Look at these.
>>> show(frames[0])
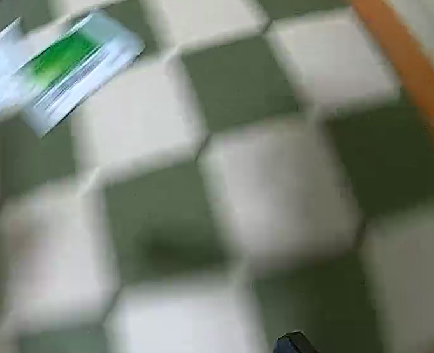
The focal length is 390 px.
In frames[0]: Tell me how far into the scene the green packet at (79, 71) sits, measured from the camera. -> about 29.4 centimetres
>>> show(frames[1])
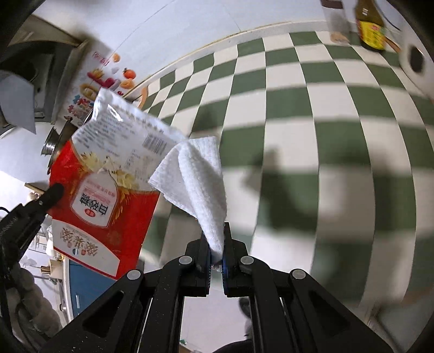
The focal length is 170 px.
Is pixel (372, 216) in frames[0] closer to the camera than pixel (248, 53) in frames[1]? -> yes
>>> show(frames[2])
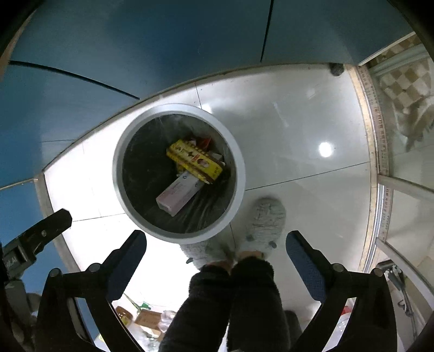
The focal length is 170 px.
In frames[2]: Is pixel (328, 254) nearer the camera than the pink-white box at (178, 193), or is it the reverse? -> the pink-white box at (178, 193)
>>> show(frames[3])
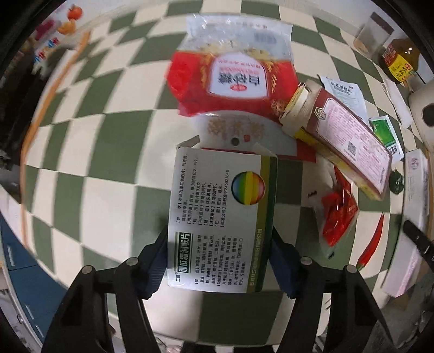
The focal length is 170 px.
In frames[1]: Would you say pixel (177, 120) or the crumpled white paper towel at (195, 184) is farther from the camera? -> pixel (177, 120)
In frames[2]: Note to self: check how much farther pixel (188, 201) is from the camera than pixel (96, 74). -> about 17.8 centimetres
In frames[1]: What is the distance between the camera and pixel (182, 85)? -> about 39.0 centimetres
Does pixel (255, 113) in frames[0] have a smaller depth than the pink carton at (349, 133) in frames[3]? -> no
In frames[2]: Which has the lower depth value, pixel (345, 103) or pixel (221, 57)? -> pixel (221, 57)
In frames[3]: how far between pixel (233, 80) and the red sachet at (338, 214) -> about 16.2 centimetres
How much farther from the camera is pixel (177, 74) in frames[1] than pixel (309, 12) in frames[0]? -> 13.9 centimetres
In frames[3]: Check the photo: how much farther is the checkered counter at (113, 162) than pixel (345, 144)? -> about 2.1 centimetres
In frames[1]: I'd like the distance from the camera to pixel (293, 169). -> about 18.2 centimetres
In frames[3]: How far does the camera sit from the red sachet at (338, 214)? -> about 11.7 centimetres
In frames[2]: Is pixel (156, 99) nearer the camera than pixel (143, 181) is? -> no
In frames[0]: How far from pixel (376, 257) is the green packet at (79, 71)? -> about 25.3 centimetres
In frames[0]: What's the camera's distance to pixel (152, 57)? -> about 29.3 centimetres
